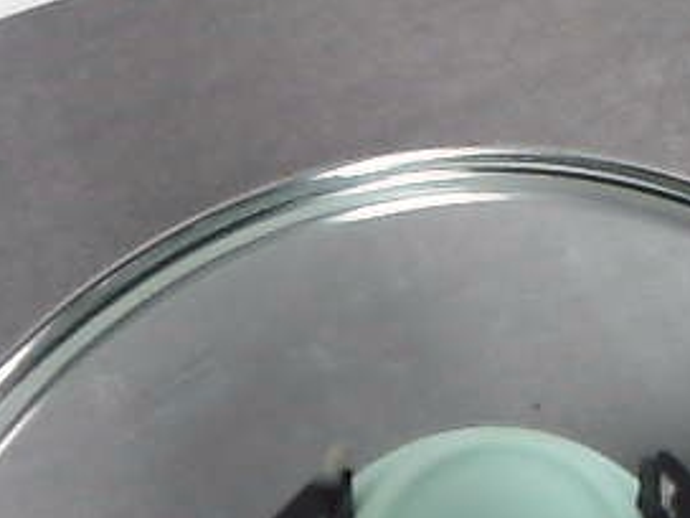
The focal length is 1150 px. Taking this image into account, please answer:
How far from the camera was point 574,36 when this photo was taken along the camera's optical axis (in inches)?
20.51

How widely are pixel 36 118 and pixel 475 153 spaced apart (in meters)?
0.385

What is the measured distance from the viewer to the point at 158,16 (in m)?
0.551

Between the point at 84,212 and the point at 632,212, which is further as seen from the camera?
the point at 84,212

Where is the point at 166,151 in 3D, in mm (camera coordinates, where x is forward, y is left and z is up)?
(508, 76, 47)

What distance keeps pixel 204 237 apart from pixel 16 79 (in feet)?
1.296

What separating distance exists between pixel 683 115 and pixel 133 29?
0.255 meters

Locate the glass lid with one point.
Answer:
[480, 453]

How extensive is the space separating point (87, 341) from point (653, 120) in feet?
1.231

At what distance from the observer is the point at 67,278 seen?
18.79 inches

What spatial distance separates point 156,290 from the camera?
0.167 meters

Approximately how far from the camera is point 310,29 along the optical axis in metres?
0.538

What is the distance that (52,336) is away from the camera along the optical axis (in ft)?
0.537

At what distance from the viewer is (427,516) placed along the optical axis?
0.106 m

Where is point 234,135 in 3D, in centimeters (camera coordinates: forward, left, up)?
(50.9, 4.7, 5.4)

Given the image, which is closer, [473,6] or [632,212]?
[632,212]

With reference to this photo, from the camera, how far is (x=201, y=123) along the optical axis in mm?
514
